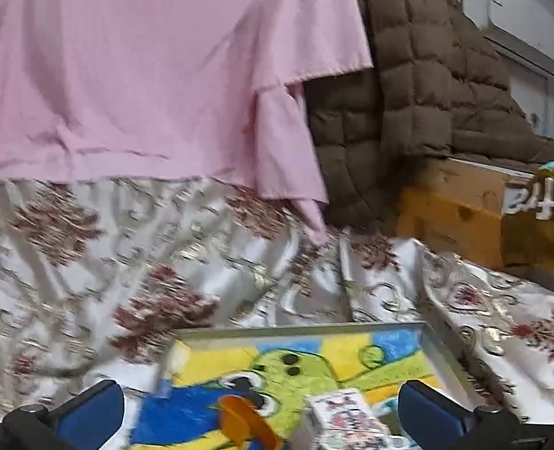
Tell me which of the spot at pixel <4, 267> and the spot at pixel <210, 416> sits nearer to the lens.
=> spot at pixel <210, 416>
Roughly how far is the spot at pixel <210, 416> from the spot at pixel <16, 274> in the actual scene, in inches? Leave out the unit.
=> 14.0
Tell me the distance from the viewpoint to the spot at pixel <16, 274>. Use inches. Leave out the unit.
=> 21.2
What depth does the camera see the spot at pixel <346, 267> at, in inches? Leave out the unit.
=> 29.5
